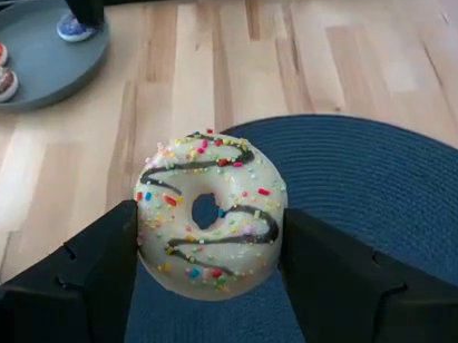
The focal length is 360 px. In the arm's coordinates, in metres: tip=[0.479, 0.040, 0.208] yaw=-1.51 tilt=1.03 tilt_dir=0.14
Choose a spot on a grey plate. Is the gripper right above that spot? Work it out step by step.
Grey plate: pixel (47, 58)
Spot straight below the gripper: (211, 219)
Error right in the picture ~ -0.195 m
Error up in the picture ~ 0.320 m
Picture right, in the arm's axes = (cos(yaw), sin(yaw)) = (cos(-1.51), sin(-1.51)) = (0.061, -0.998)
Picture up, in the arm's axes = (-sin(yaw), cos(yaw)) = (0.998, 0.061)
Move = error right * picture right + error up * picture up = -0.195 * (0.061, -0.998) + 0.320 * (0.998, 0.061) = (0.307, 0.214) m
Goal = tip + move = (0.479, 0.040) + (0.307, 0.214) = (0.786, 0.254) m
Length of the move = sqrt(0.307**2 + 0.214**2) = 0.374 m
Lined up (within 0.02 m)? 0.374 >= 0.02, so no
